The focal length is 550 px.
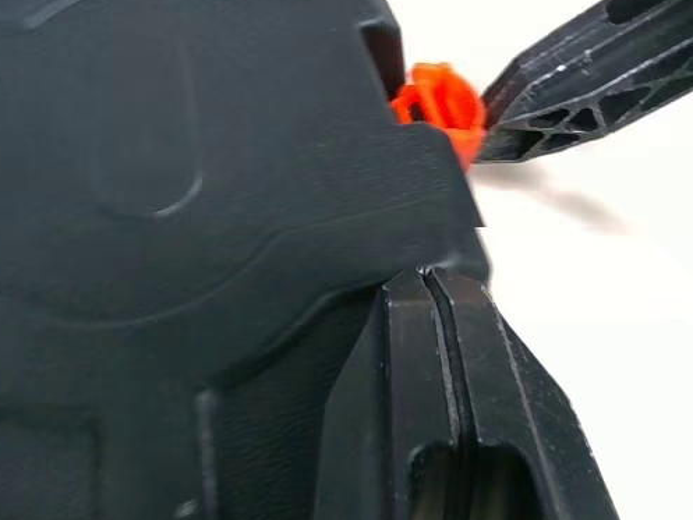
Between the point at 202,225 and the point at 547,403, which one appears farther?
the point at 202,225

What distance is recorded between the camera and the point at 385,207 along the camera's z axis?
10.6 cm

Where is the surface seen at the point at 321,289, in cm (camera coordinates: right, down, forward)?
(-0.4, 0.5, 9.6)

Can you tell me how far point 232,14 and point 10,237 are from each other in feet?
0.228

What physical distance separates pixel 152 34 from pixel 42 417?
8.7 cm

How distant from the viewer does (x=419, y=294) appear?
79 mm

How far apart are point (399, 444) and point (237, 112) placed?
8.4cm

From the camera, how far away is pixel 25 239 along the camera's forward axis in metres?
0.105

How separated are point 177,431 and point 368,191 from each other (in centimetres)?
5.4

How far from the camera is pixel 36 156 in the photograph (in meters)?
0.114

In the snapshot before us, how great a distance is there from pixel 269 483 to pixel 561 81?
0.114m

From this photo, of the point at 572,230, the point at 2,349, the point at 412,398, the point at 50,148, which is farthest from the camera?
the point at 572,230

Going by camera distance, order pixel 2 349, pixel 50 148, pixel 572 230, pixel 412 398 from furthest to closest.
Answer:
pixel 572 230 → pixel 50 148 → pixel 2 349 → pixel 412 398

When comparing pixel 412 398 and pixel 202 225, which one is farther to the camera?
pixel 202 225

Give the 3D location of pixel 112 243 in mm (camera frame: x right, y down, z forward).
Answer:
(-43, -3, 104)

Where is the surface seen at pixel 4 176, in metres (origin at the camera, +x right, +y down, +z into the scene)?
(-0.067, -0.017, 0.112)

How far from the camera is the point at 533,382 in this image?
0.066 meters

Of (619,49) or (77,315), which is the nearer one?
(77,315)

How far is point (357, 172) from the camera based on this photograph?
0.362 ft

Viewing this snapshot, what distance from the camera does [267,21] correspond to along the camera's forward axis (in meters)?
0.131

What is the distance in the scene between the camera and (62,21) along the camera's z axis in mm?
133

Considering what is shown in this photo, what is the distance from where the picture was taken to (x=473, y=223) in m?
0.106
